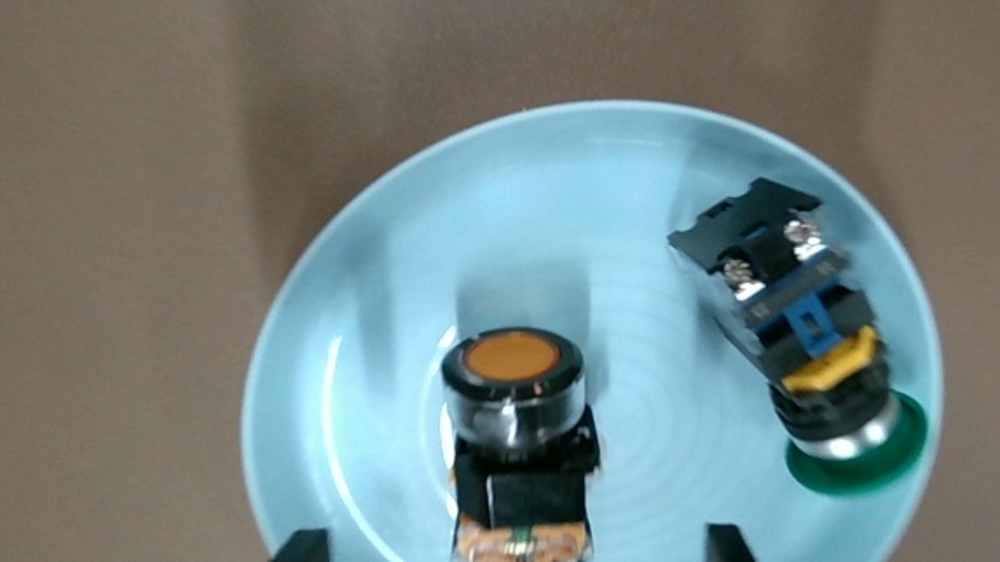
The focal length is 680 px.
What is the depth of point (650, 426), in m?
0.200
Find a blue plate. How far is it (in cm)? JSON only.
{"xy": [533, 219], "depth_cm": 17.4}
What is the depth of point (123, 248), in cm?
17.0
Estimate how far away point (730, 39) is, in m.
0.166
